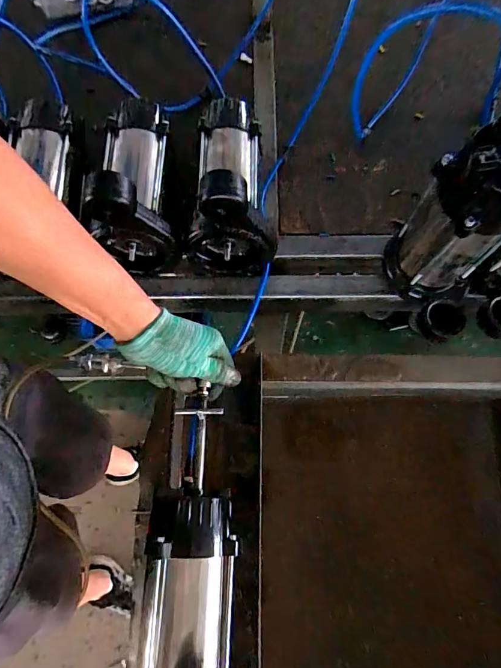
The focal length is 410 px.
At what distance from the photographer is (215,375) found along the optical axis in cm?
46.3

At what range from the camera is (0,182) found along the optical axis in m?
0.332

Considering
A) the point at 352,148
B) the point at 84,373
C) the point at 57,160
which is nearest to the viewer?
the point at 57,160

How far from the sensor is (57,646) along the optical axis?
109.2cm

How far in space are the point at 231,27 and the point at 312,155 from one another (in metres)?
0.405

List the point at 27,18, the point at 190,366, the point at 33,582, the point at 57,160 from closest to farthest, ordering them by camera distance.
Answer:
the point at 190,366 → the point at 33,582 → the point at 57,160 → the point at 27,18

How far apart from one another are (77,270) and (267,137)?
1.372 ft

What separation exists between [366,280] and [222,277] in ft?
0.684

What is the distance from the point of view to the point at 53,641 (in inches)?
43.27

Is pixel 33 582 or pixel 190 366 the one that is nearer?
pixel 190 366

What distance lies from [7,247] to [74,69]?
0.506 metres

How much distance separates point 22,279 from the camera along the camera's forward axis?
0.385 m

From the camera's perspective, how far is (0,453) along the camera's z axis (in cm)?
40.7

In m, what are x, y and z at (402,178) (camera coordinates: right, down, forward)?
(0.240, -0.243, 0.649)

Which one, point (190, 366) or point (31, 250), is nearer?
point (31, 250)

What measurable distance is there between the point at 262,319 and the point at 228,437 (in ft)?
0.691

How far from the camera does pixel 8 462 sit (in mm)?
408

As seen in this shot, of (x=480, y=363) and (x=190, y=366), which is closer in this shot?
(x=190, y=366)

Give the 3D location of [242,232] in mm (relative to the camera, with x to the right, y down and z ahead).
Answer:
(-9, -125, 513)

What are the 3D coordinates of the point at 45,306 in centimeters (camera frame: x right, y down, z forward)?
(-30.4, -3.9, 62.0)

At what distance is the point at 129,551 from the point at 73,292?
1053 millimetres

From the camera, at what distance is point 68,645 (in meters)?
1.093

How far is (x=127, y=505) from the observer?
3.982 feet
